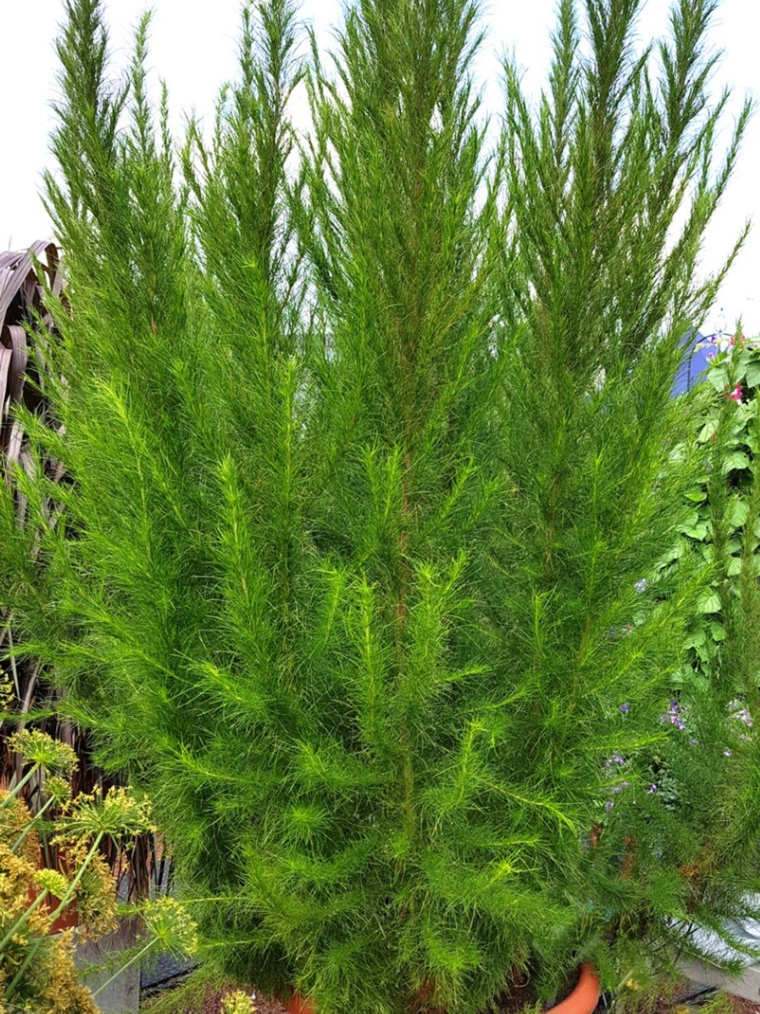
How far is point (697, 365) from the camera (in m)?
1.565
